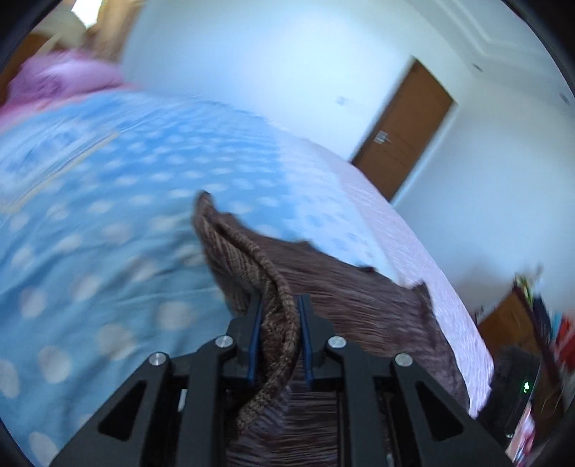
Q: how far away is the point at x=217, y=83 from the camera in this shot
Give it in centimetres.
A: 155.3
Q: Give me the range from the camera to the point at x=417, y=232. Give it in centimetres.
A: 222.6
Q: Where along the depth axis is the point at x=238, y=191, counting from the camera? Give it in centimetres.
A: 34.6
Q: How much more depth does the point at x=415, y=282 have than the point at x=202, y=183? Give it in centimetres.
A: 8.8
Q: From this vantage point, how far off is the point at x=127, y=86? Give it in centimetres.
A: 73.2
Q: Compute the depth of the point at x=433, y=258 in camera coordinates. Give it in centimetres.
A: 192.4
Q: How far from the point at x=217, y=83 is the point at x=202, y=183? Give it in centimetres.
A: 189.9
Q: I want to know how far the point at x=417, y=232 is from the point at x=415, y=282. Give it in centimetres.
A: 224.8
